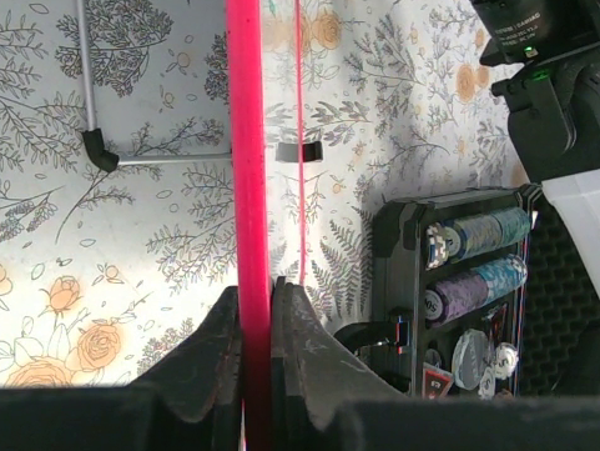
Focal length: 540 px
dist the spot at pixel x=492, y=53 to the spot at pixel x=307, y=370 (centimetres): 34.9
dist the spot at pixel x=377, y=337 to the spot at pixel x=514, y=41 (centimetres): 24.6
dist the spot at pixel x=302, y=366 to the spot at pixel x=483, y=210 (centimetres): 47.3
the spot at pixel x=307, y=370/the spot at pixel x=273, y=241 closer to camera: spot at pixel x=307, y=370
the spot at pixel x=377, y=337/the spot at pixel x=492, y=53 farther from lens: spot at pixel x=377, y=337
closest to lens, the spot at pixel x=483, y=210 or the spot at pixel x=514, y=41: spot at pixel x=514, y=41
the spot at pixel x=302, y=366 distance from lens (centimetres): 8.6
